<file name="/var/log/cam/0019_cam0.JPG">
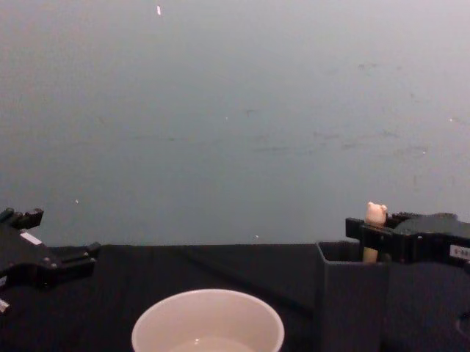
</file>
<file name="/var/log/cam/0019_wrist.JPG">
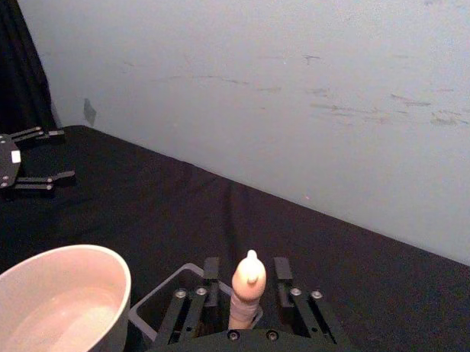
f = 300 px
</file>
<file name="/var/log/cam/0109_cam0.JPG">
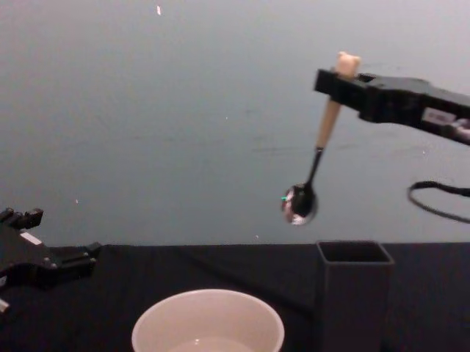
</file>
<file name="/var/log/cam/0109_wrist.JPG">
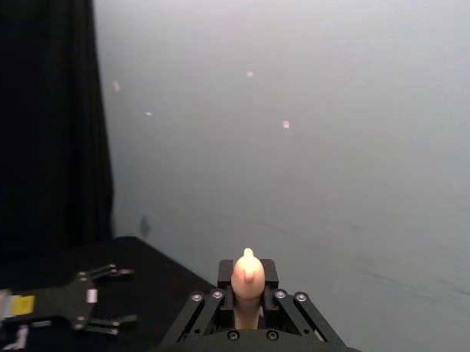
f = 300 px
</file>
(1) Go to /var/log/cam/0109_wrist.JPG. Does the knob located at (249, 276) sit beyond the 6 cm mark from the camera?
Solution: Yes
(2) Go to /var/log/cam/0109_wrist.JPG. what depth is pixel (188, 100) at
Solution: About 65.4 cm.
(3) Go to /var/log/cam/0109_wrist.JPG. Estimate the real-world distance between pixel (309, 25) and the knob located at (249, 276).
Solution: 40.8 cm or so.
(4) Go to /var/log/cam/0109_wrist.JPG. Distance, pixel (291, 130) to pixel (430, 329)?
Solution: Close to 32.2 cm.
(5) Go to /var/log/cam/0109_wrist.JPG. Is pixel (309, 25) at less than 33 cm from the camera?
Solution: No
